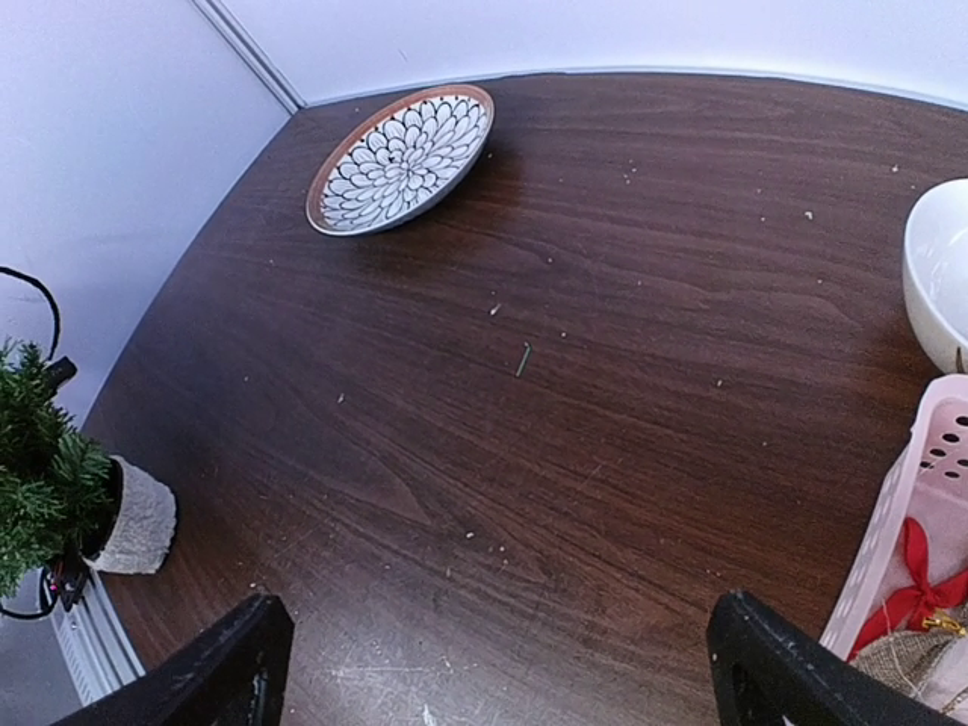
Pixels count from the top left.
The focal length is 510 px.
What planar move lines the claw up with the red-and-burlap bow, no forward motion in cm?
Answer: 17.5 centimeters right, 8.2 centimeters down
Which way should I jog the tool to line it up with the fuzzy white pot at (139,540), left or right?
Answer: left
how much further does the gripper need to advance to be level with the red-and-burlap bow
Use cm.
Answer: roughly 3.9 centimeters
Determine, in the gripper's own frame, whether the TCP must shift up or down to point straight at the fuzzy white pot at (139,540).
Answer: down
